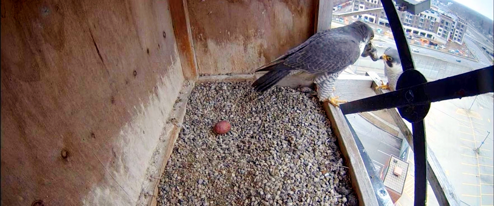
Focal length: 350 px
what's the real distance the metal hub at pixel column 410, row 95 to the point at column 242, row 165 621 mm
Could you estimate how far the point at column 242, row 165 is from the camera? 1257 mm
Estimate the camera's range to the metal hub at pixel column 410, row 95. 893 mm
